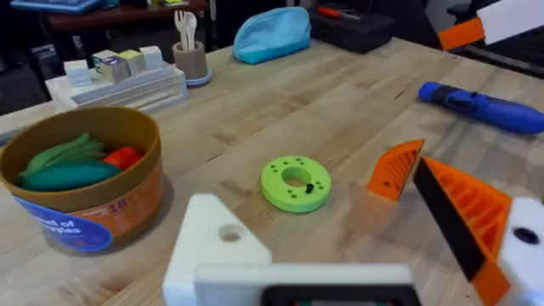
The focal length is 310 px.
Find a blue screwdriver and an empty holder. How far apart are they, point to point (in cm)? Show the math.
Blue screwdriver: pixel (484, 109), depth ≈ 53.8 cm
Empty holder: pixel (127, 89), depth ≈ 49.7 cm
Difference across the image ≈ 60.1 cm
Depth difference = 53.8 - 49.7 = 4.1 cm
Straight-line distance = sqrt(difference across the image^2 + depth difference^2) = sqrt(60.1^2 + 4.1^2) = 60.2 cm
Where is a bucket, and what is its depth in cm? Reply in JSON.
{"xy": [81, 182], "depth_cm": 26.3}
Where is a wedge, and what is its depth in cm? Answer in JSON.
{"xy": [397, 171], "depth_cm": 36.9}
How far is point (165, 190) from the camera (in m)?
0.386
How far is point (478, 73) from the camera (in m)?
0.734
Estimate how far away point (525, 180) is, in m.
0.438
